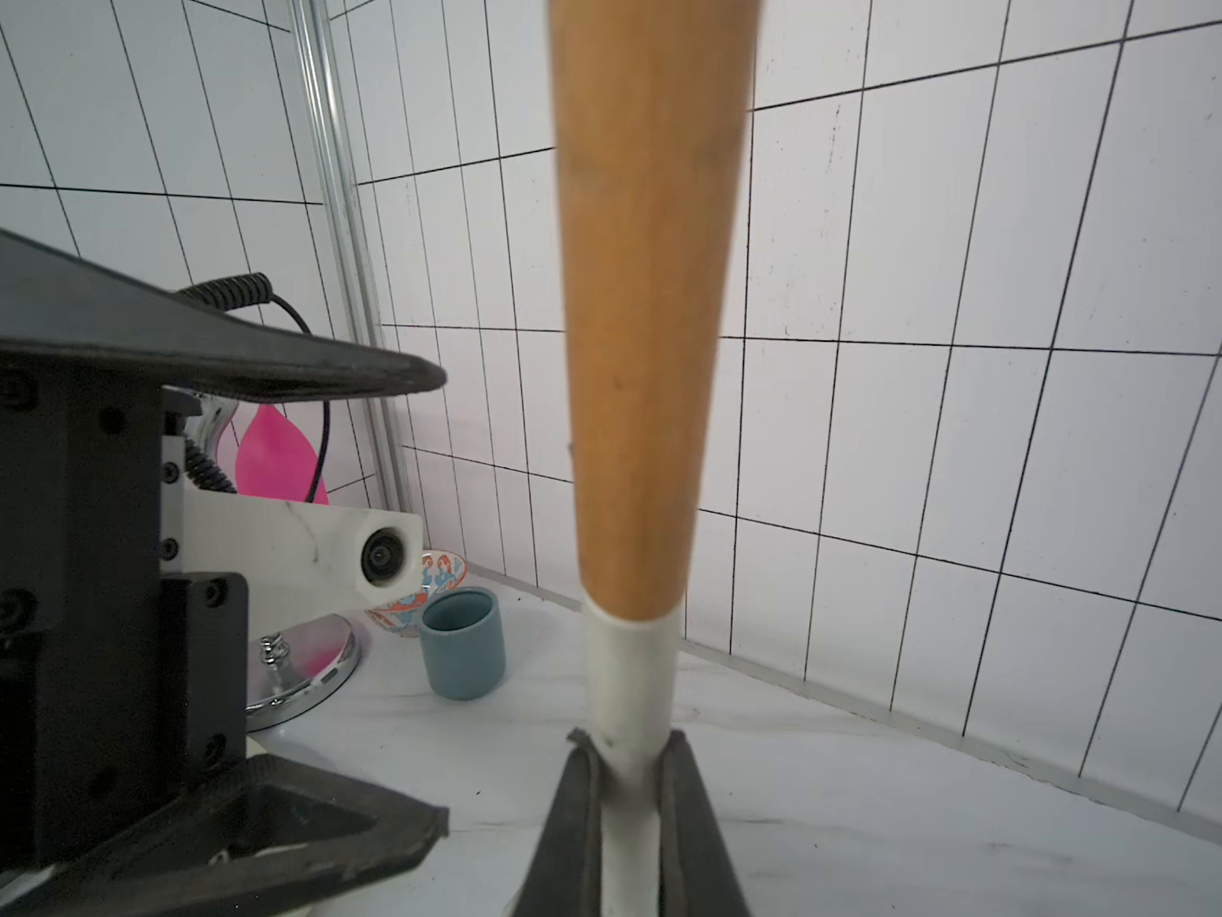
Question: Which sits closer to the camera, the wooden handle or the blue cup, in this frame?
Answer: The wooden handle is nearer the lens.

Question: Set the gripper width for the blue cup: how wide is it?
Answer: Something like 7.0cm.

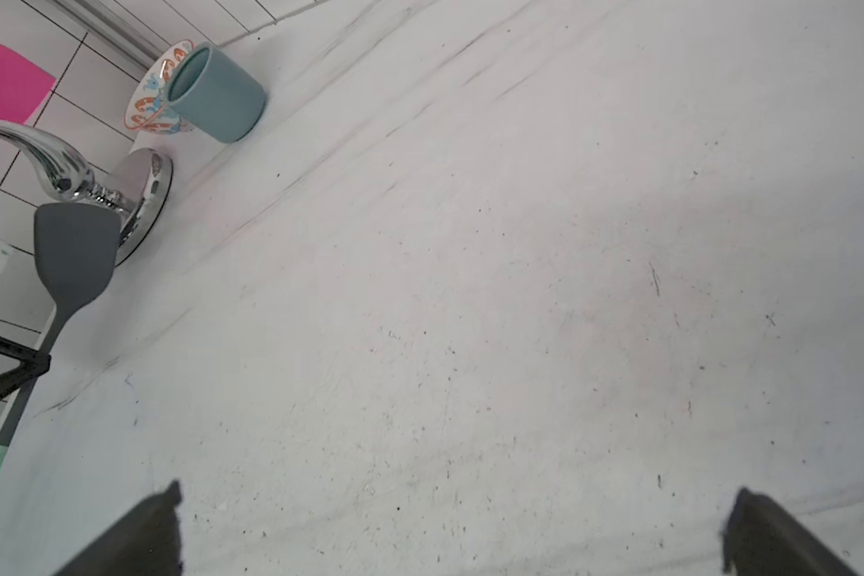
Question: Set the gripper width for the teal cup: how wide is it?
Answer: Something like 9.9cm.

